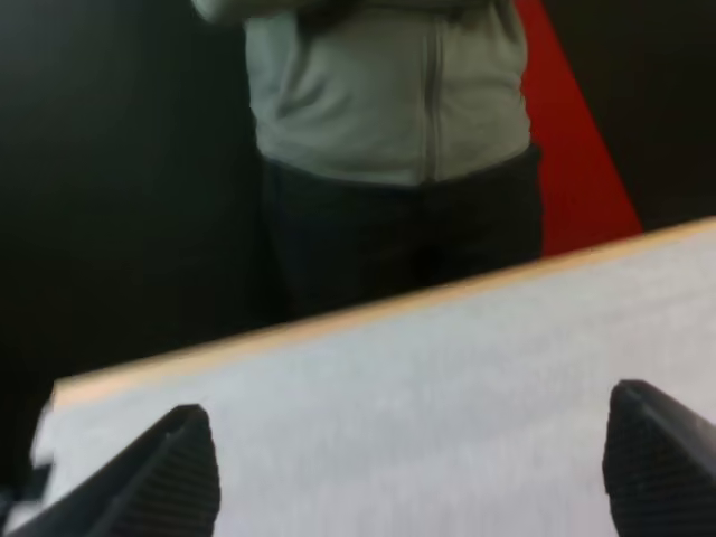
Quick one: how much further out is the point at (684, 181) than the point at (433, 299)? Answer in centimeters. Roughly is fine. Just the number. 44
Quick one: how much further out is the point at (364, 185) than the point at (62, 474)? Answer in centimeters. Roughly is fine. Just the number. 21
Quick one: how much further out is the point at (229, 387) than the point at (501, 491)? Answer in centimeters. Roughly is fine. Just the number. 17
